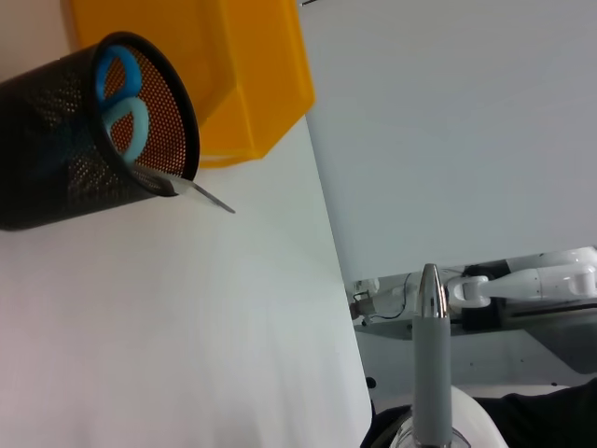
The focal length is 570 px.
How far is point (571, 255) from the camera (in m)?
1.843
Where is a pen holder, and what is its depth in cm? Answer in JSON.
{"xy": [65, 170], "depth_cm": 27.1}
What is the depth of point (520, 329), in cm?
193.1
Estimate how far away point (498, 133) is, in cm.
71.7
